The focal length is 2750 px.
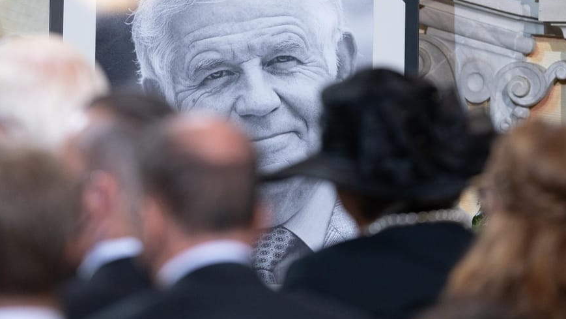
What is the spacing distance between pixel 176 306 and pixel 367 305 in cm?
106

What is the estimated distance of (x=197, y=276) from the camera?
173 inches

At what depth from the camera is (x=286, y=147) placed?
10.9 m

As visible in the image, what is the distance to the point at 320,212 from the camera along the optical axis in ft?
35.6

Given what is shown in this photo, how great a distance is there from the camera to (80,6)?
10.9 m

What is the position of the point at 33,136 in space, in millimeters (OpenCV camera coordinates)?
(-534, -50, 5868)

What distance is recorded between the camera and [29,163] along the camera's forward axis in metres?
3.89

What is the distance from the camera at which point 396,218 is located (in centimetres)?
563

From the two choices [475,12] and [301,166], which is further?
[475,12]

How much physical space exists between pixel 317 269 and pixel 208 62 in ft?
18.3

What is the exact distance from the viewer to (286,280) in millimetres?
5634

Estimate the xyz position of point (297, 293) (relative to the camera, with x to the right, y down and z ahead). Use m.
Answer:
(0.03, 0.24, 4.97)

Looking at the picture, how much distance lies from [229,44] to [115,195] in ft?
18.7

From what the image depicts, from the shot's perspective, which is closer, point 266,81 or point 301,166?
point 301,166

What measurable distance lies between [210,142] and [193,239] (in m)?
0.16

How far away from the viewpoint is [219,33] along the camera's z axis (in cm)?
1098

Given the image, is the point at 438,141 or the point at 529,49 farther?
the point at 529,49

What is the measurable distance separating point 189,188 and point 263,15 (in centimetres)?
655

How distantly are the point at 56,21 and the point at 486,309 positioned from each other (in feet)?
24.8

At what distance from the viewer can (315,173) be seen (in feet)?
18.4

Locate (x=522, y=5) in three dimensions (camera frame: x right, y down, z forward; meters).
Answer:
(1.03, -0.66, 11.84)
